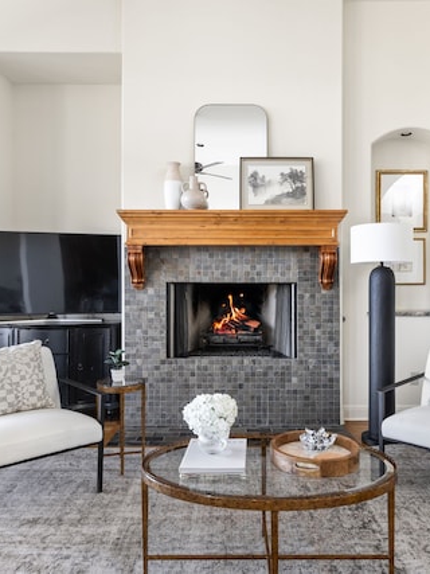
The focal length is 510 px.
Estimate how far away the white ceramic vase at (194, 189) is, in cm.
388.3
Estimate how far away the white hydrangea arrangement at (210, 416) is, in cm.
220.9
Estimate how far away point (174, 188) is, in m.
3.930
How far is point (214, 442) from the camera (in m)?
2.246
